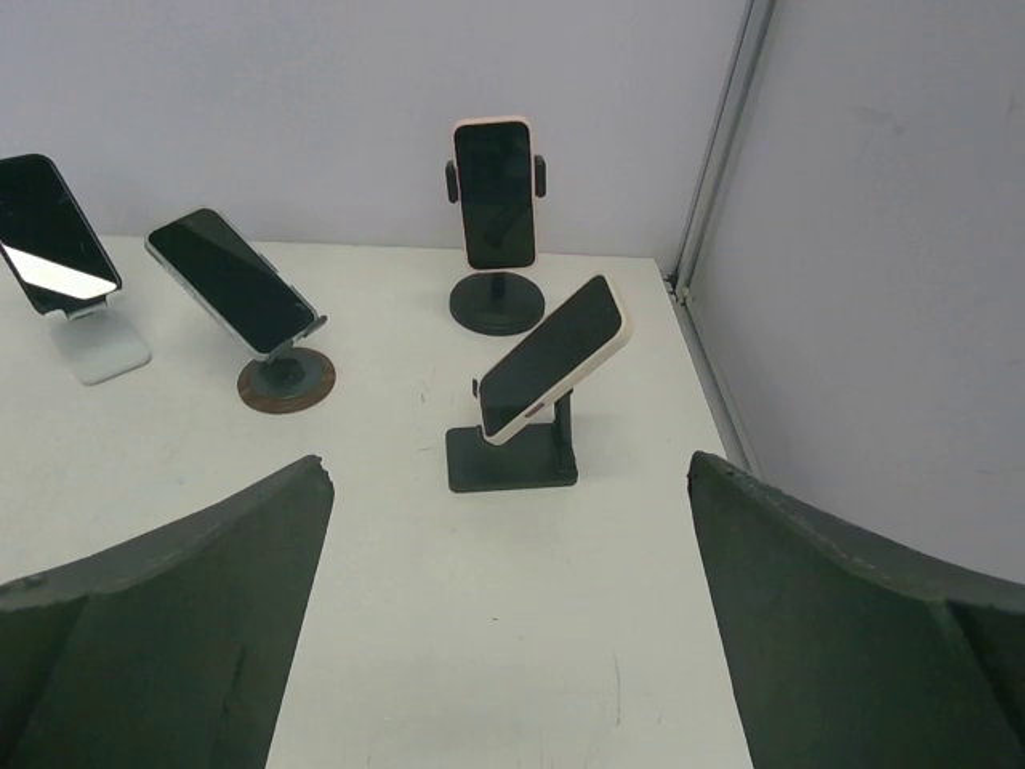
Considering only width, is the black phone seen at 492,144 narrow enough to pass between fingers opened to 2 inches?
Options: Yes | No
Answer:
No
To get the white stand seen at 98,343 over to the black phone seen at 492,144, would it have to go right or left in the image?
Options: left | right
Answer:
right
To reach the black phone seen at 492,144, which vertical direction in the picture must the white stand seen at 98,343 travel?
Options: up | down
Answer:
up
